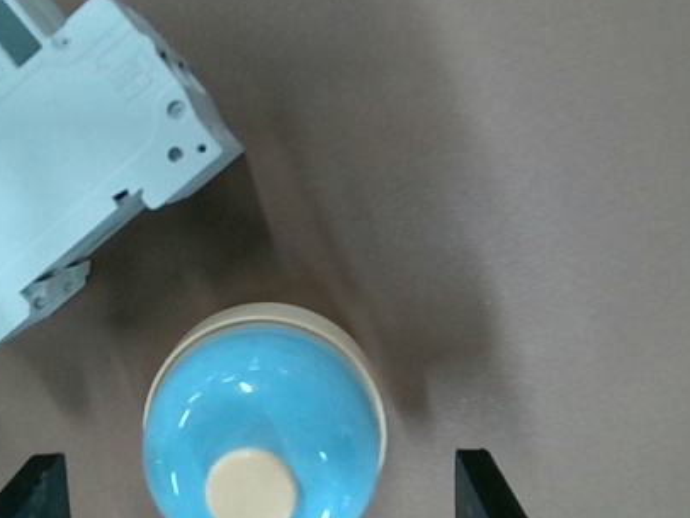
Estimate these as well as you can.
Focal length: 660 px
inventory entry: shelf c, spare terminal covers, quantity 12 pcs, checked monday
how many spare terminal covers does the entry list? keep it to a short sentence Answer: the entry lists 12 pcs.
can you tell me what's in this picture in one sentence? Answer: a boxy thing that looks like a circuit breaker and a shiny dome with a round knob sit on a plain brownish surface, with dark gripper fingertips at the bottom edge.
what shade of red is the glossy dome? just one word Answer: blue
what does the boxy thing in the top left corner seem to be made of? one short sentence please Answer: it looks like it's made of hard plastic.
closer to camera: the spot at (330, 65) or the bell at (264, 435)? Answer: bell at (264, 435)
